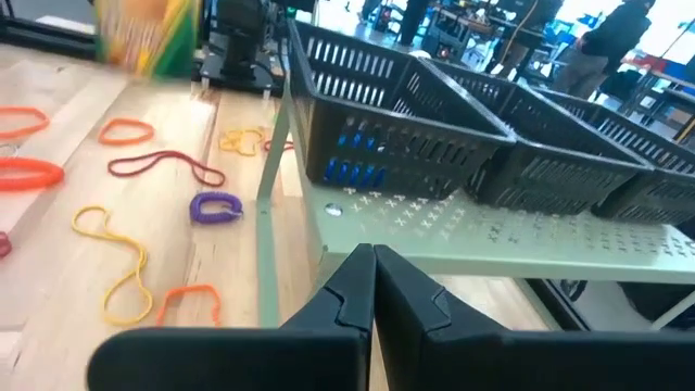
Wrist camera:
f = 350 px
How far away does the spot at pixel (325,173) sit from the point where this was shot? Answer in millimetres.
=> 183
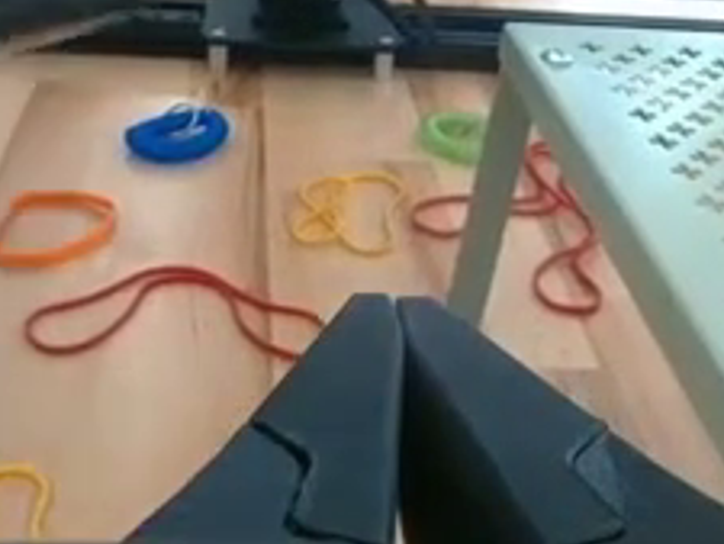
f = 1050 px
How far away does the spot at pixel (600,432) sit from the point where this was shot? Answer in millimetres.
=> 76
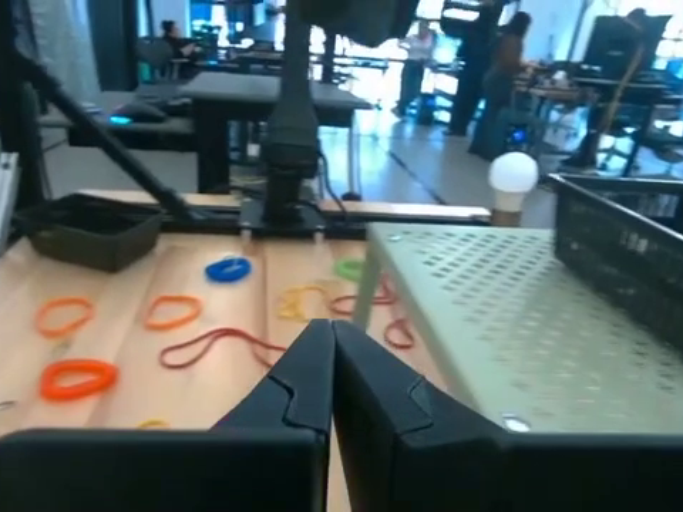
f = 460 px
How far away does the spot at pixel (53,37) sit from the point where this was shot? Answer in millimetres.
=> 3593
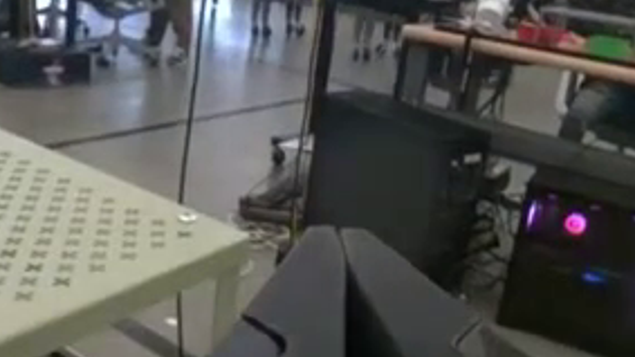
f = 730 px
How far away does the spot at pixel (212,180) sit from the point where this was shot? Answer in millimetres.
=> 3112
